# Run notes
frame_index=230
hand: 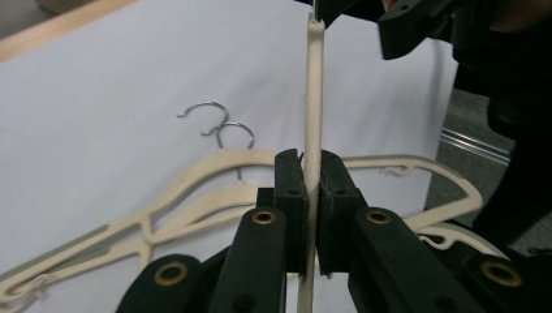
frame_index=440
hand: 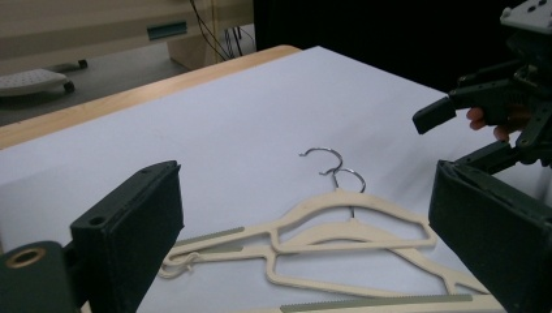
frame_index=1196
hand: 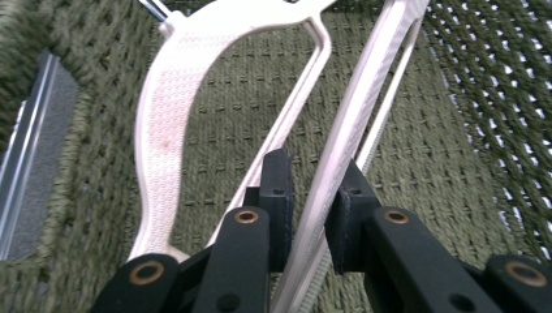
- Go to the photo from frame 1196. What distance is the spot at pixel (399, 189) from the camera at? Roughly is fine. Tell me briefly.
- Its depth is about 20 cm.
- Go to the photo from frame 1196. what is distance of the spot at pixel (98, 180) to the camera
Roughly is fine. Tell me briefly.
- About 14 cm.
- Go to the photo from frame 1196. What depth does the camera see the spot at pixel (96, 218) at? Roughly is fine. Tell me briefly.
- I'd say 14 cm.
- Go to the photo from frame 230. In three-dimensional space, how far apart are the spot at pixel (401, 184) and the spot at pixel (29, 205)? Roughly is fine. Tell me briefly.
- Roughly 32 cm in a straight line.
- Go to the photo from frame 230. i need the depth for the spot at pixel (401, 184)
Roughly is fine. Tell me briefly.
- About 26 cm from the camera.
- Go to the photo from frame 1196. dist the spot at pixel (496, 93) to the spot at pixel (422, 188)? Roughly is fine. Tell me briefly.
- About 9 cm.
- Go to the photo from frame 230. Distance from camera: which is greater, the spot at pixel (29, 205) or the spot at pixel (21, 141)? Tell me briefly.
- Looks like the spot at pixel (21, 141).
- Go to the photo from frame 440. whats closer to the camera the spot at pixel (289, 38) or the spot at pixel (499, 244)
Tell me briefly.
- Pretty sure it's the spot at pixel (499, 244).
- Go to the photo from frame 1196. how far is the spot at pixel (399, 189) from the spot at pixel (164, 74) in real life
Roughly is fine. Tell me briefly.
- Somewhere around 17 cm.
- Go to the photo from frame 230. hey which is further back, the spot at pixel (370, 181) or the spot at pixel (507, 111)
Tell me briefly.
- The spot at pixel (507, 111) is further away.
